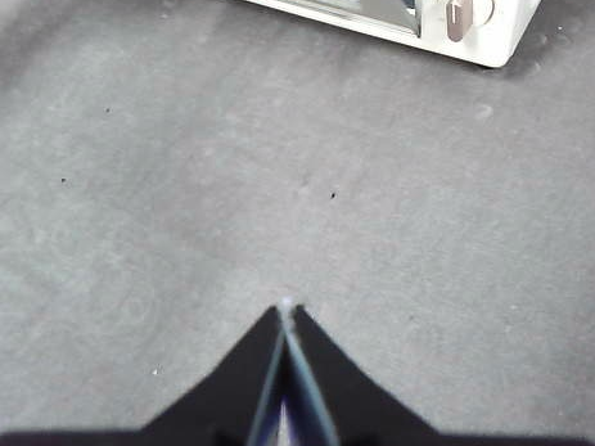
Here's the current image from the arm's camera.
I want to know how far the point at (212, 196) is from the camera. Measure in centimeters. The depth is 44 cm.
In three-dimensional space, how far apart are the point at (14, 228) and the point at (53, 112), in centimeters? Roughly 12 cm in a straight line.
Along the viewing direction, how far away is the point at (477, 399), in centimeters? About 34 cm from the camera.
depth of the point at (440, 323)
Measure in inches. The point at (440, 323) sits about 14 in away.
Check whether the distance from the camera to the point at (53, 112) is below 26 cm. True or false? False
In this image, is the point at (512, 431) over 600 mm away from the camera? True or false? False
